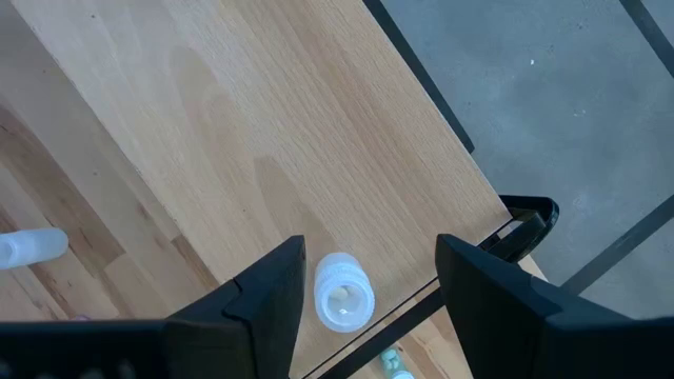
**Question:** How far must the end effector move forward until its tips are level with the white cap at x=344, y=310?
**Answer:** 0.052 m

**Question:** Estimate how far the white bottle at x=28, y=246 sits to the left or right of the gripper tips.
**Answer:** Left: 0.303 m

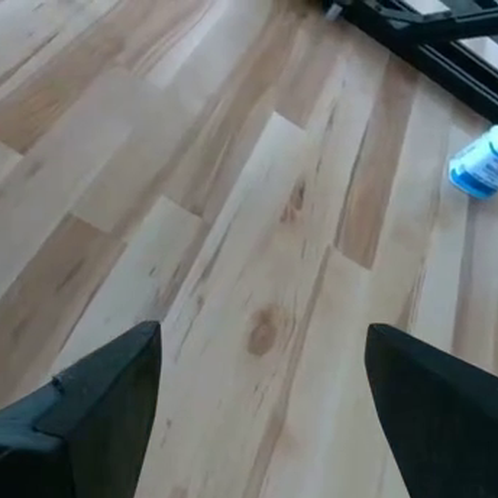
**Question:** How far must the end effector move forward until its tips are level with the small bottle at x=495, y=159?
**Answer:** 0.353 m

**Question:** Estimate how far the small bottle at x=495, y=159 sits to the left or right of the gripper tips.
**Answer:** Right: 0.240 m

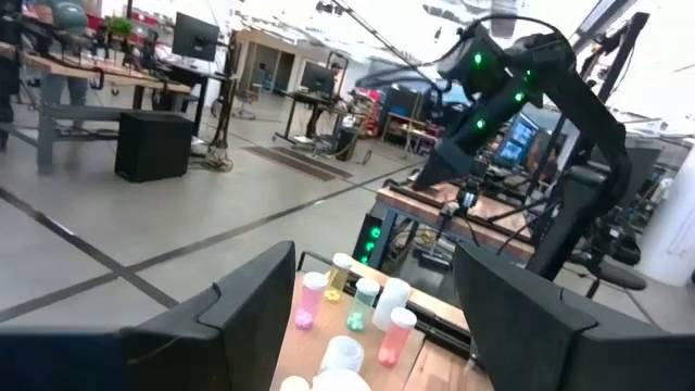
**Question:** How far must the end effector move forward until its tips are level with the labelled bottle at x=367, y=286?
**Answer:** 0.260 m

